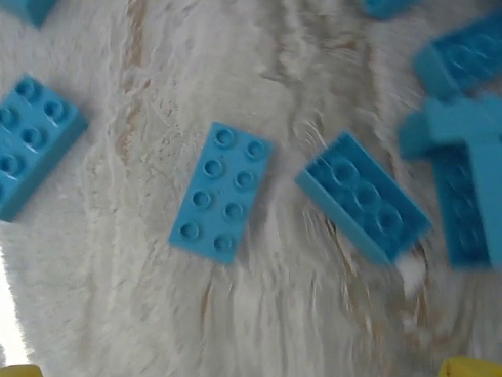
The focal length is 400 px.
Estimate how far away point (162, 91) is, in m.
0.214
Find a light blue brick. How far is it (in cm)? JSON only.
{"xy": [471, 55], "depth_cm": 21.4}
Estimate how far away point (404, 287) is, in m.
0.216
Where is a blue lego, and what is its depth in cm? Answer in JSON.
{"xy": [25, 137], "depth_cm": 18.2}
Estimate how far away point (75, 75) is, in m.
0.209
